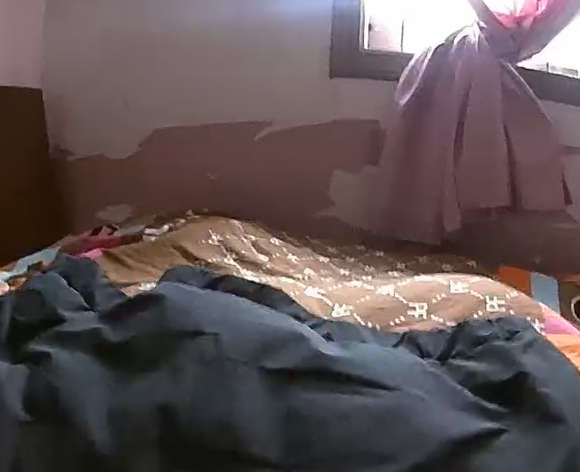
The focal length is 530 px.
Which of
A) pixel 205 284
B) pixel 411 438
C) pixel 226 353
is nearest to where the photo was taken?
pixel 411 438

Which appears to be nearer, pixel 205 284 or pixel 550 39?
pixel 205 284

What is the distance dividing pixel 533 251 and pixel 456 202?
25.3 centimetres

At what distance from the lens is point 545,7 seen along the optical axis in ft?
3.80

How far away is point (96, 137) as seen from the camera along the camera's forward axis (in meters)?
1.51

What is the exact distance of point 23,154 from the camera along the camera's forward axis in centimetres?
136.4

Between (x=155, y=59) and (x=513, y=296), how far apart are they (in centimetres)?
118.4

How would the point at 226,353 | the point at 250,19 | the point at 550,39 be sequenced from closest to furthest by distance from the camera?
1. the point at 226,353
2. the point at 550,39
3. the point at 250,19

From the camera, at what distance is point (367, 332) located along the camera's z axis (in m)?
0.42

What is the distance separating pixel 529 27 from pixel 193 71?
903 millimetres

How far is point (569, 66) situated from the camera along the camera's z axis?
4.163 ft

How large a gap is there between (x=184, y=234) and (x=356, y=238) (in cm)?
45.7

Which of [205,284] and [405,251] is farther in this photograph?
[405,251]

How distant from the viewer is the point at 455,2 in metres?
1.26

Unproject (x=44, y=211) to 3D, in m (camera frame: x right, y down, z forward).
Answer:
(-0.721, -0.100, 1.452)

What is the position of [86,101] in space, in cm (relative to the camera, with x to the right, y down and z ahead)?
(-60.8, -43.3, 149.8)

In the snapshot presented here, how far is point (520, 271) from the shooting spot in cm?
109.9

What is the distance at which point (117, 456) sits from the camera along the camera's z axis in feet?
0.80

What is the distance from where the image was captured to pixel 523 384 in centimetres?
31.6

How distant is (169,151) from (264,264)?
638 millimetres

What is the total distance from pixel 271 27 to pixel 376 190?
53.0 cm

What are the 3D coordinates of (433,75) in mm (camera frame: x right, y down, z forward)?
(345, -409, 1239)

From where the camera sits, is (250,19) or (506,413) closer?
(506,413)
